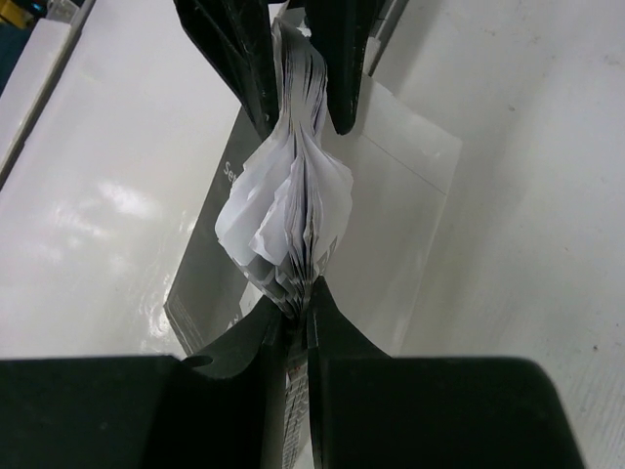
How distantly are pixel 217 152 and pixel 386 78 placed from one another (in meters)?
0.173

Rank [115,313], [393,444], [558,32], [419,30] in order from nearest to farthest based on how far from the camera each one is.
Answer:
1. [393,444]
2. [558,32]
3. [419,30]
4. [115,313]

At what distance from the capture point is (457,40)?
0.295 m

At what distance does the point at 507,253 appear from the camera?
23.8 centimetres

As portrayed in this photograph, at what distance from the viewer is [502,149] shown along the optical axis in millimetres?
261

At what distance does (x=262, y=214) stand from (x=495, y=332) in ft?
0.594

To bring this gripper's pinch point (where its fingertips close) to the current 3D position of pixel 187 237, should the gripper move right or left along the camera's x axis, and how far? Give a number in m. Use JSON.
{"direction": "left", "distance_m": 0.116}

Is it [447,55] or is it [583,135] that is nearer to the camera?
[583,135]

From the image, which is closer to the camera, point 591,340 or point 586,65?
point 591,340

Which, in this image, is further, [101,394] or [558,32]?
[558,32]

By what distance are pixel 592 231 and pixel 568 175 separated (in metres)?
0.038

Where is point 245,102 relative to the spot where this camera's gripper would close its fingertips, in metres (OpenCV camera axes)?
(-0.027, -0.083, 0.033)

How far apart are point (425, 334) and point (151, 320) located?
25.7 cm

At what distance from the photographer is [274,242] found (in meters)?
0.106

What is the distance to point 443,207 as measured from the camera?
0.859 ft

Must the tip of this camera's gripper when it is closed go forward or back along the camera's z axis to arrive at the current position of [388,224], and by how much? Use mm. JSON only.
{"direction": "forward", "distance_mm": 91}

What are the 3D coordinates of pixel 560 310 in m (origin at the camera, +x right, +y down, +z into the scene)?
(0.139, 0.041, 0.217)

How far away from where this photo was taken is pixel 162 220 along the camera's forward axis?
0.391 meters

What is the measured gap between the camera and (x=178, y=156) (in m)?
0.402

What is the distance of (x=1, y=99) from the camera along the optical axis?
0.566 m

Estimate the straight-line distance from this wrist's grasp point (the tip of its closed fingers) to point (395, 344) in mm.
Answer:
127

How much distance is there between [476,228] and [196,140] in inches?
11.20

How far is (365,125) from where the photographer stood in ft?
0.736

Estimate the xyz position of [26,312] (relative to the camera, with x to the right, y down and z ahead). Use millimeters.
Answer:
(-346, 90, 458)

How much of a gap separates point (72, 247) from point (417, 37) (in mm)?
428

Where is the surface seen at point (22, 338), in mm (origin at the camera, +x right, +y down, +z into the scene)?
(-344, 120, 450)

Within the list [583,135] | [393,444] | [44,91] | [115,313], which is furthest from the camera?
[44,91]
